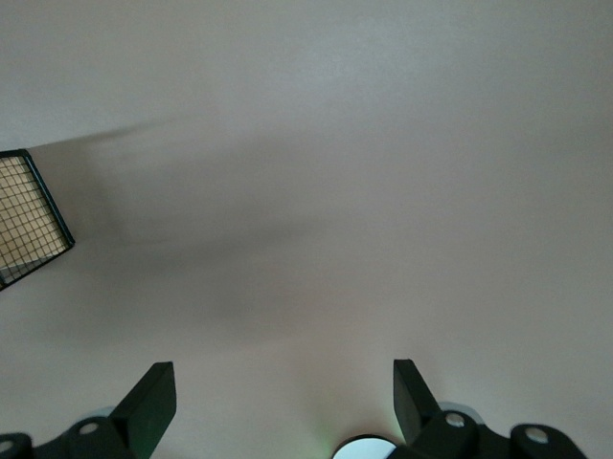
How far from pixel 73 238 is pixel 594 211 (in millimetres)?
829

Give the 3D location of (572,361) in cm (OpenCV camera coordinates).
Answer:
(48.9, 24.3, 68.1)

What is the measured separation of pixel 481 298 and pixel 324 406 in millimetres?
351

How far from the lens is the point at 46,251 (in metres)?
0.564

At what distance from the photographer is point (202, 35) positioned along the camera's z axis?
0.494m

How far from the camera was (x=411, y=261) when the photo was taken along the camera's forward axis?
0.608 meters

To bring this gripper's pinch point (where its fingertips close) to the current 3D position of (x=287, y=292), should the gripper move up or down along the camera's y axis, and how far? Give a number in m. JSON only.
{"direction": "down", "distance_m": 0.042}

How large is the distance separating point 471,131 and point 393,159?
0.397 ft

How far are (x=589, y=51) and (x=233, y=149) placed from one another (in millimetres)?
518

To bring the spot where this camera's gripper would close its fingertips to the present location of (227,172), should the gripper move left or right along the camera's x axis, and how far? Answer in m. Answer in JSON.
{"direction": "left", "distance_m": 0.111}

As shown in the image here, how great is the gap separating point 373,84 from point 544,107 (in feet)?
0.834

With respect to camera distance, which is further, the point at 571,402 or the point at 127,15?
the point at 571,402

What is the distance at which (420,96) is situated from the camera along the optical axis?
1.724 ft

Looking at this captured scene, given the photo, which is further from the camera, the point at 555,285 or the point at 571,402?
the point at 571,402

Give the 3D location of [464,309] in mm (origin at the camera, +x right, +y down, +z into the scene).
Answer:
(268, 136, 639)

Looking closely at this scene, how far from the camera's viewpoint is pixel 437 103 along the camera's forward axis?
52.9 cm

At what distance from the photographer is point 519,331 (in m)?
0.657

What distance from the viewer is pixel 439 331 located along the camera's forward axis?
0.652 metres

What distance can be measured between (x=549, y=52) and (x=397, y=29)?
217mm

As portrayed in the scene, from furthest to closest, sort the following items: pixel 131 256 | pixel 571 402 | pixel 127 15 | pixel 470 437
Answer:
pixel 571 402 > pixel 131 256 > pixel 127 15 > pixel 470 437

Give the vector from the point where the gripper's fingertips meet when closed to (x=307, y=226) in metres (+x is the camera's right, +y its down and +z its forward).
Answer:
(0.009, -0.067, 0.420)

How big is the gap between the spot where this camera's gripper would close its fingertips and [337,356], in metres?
0.530

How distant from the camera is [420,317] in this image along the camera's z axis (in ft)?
2.108

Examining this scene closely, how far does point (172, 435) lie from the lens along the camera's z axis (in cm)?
71.4

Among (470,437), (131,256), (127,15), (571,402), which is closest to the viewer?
(470,437)

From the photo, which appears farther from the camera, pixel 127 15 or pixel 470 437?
pixel 127 15

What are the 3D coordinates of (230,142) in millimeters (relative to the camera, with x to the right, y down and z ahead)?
(-115, -129, 540)
